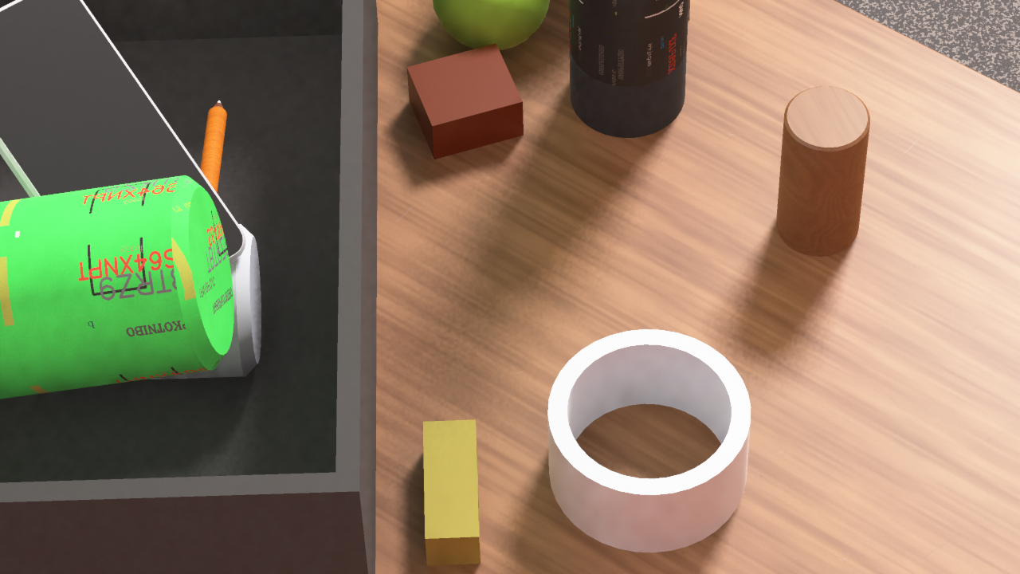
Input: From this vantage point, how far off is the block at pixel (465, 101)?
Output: 158 cm
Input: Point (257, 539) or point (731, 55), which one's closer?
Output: point (257, 539)
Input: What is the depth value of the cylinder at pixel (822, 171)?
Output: 149 cm
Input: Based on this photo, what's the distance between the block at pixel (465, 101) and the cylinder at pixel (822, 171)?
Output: 20 cm
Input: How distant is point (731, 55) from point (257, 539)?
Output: 43 cm
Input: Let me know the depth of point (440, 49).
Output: 163 cm
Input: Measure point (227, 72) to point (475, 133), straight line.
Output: 14 cm
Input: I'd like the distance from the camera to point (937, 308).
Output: 152 cm
